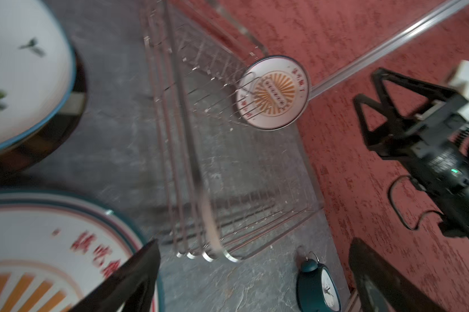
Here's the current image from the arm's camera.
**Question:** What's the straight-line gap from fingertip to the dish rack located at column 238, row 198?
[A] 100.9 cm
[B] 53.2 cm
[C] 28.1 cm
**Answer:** C

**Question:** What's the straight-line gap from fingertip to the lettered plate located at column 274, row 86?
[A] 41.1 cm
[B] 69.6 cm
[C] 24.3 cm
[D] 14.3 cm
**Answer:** A

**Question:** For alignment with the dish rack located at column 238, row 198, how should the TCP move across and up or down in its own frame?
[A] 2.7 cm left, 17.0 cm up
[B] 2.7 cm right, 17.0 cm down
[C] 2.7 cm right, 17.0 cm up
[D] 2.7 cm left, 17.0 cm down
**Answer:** D

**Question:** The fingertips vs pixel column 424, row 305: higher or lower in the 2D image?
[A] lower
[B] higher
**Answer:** B

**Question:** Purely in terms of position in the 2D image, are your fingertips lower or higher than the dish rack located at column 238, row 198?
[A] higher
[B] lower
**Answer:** B

